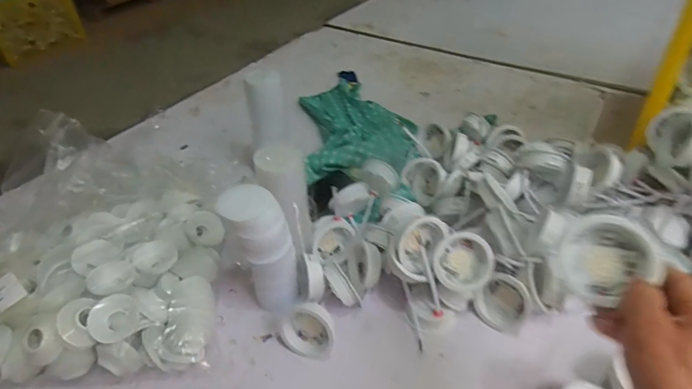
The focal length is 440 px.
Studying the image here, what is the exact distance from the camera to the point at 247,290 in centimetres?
64.9

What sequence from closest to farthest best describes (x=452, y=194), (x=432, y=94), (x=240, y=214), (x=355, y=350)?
(x=240, y=214)
(x=355, y=350)
(x=452, y=194)
(x=432, y=94)

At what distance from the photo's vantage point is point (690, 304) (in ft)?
0.989

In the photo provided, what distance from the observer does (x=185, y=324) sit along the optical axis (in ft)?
1.786

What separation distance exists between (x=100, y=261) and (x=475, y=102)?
81.3 cm

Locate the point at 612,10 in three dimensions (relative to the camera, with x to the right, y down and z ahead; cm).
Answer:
(83.7, -57.9, 138.8)

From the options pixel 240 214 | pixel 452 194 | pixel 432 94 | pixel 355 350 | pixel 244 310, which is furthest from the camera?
pixel 432 94

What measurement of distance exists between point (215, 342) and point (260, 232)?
0.584 ft

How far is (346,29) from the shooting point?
138.8cm

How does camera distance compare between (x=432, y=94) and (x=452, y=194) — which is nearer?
(x=452, y=194)

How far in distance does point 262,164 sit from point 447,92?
64.0 cm

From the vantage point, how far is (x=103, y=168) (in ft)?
2.358

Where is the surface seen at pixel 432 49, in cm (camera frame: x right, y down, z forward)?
(25.3, -42.7, 129.4)

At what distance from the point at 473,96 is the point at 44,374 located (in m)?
0.944

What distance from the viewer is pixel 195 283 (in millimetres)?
594

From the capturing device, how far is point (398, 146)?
851mm

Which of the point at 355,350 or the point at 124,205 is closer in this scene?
the point at 355,350

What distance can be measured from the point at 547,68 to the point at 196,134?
0.956 meters

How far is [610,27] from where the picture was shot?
4.350ft

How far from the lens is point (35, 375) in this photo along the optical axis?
543 mm

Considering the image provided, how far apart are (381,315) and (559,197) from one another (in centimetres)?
32.5

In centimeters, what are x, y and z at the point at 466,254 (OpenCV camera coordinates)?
(15.2, 7.6, 55.8)

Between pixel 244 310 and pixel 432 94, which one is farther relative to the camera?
pixel 432 94
